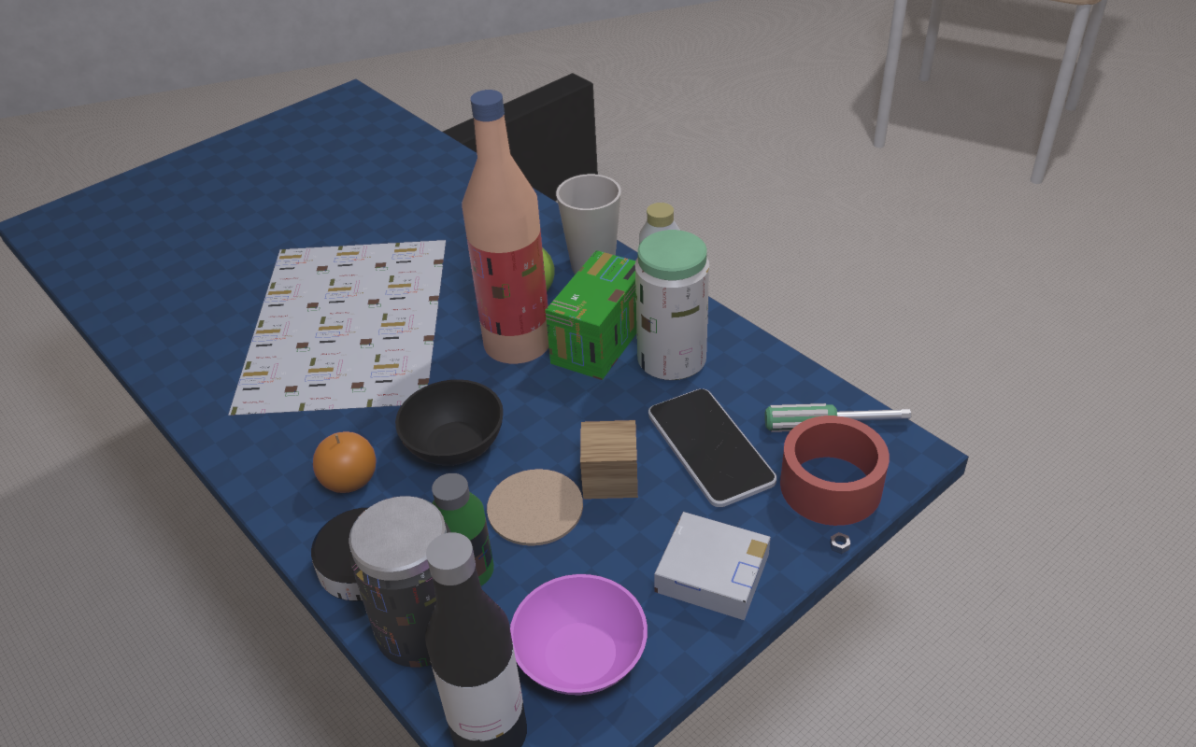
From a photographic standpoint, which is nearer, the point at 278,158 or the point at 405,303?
the point at 405,303

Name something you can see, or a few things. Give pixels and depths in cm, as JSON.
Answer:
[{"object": "bottle", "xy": [504, 242], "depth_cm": 105.6}]

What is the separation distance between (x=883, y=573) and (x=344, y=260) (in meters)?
0.973

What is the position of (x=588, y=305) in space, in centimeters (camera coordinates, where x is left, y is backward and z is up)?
(1.0, -111.2, 7.1)

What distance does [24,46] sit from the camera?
2843mm

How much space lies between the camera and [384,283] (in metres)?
1.283

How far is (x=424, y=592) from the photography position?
823mm

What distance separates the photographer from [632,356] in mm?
1167

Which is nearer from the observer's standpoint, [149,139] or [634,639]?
[634,639]

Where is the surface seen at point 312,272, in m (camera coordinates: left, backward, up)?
(0.351, -1.306, 0.125)

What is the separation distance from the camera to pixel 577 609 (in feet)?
2.996

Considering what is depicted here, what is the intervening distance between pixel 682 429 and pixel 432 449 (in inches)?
9.97

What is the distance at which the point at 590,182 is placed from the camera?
1249 millimetres

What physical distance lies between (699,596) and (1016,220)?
1779 mm

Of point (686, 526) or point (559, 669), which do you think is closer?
point (559, 669)

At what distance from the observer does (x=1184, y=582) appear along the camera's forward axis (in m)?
1.658

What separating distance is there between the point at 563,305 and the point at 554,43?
221.9 cm

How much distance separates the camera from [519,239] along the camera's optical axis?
3.477 feet
